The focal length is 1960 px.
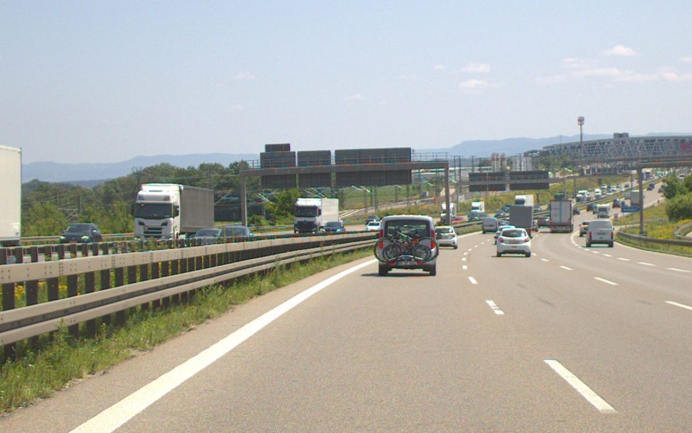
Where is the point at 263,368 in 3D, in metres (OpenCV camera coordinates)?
(-0.86, 1.59, 20.61)

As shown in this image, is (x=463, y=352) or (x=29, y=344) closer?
(x=29, y=344)

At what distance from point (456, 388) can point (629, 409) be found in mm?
2352

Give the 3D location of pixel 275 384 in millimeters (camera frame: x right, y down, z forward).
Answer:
(-680, 1598, 18792)

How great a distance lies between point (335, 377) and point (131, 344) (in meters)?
5.53

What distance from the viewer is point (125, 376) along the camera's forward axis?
19330 millimetres

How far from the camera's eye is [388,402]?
16.8 m

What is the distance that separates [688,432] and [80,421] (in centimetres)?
463

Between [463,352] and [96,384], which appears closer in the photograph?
[96,384]

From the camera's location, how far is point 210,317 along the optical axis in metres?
30.3

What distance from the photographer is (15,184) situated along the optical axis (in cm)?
5888

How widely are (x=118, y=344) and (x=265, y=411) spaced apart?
8533mm

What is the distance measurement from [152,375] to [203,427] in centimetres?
468

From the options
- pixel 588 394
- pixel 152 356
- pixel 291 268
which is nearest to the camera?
pixel 588 394

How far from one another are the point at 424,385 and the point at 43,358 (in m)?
4.56

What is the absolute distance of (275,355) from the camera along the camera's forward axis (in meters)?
22.7

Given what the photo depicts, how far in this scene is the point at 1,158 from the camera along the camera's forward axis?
57.2m

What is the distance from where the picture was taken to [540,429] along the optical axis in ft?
47.7

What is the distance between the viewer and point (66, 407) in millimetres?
16285

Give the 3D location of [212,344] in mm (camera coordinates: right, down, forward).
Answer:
(-1684, 1602, 24810)

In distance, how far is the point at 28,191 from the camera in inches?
2394

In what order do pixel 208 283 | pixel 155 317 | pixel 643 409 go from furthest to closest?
pixel 208 283, pixel 155 317, pixel 643 409

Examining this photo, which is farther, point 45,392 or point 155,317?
point 155,317
